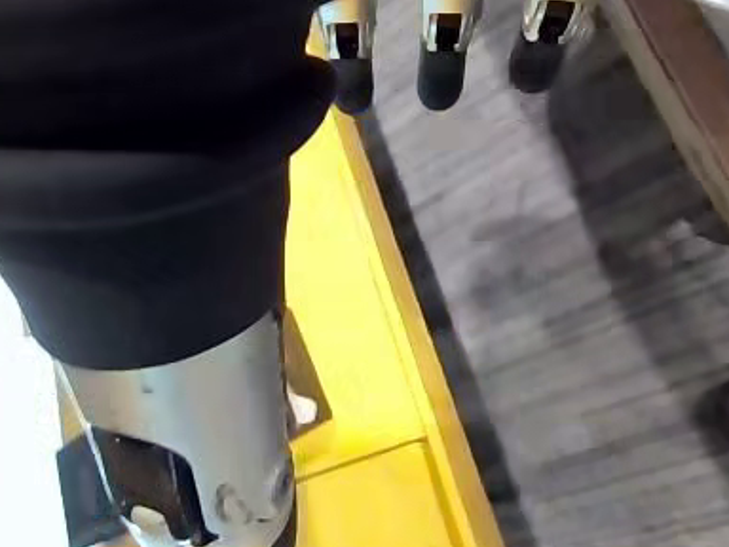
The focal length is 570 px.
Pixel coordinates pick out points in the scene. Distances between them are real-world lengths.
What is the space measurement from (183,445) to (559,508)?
594 millimetres

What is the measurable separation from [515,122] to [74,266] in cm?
64.2

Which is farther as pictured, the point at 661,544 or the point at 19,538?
the point at 19,538

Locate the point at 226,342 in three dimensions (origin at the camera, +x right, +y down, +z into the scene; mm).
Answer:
(-17, 9, 73)

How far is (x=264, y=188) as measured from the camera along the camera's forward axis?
2.59 inches

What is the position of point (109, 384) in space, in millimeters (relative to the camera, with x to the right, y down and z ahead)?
(-32, 14, 72)

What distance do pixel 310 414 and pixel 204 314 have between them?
424 mm

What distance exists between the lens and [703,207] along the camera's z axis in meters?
0.54

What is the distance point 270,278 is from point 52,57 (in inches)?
1.46

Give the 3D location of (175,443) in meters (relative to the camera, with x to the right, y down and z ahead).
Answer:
(-0.025, 0.023, 0.078)

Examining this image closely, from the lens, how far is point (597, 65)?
60.3 cm

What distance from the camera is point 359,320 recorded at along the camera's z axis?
1.581ft

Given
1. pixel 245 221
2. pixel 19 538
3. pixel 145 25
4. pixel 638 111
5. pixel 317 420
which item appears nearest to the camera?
pixel 145 25

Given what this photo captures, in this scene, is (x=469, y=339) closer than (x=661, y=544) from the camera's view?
No

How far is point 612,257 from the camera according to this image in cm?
58.2

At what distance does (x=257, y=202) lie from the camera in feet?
0.22

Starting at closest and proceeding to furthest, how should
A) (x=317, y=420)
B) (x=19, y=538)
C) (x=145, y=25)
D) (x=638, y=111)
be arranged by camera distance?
(x=145, y=25) < (x=317, y=420) < (x=638, y=111) < (x=19, y=538)

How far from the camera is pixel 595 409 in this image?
0.58 meters

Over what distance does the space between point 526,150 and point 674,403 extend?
0.29 meters

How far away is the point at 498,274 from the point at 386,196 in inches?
6.98

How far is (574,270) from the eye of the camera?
0.60m

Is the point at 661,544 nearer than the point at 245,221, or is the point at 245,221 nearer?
the point at 245,221

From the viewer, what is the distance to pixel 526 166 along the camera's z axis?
633 millimetres
